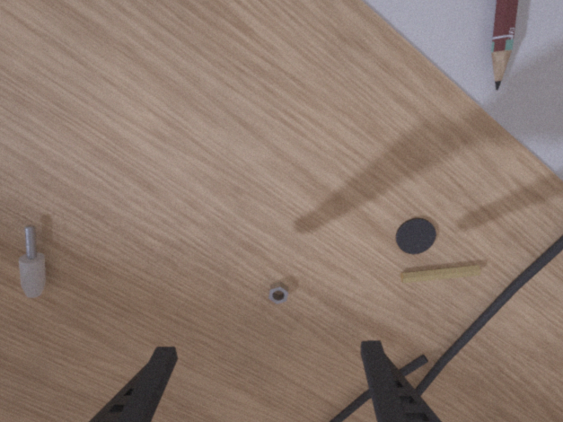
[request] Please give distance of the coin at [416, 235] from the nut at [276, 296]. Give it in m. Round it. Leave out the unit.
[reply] 0.08
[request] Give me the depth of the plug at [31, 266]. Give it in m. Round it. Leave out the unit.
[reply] 0.16
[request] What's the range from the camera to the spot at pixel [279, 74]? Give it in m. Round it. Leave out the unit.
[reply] 0.13
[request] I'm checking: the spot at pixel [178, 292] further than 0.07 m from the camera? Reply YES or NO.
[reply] YES.
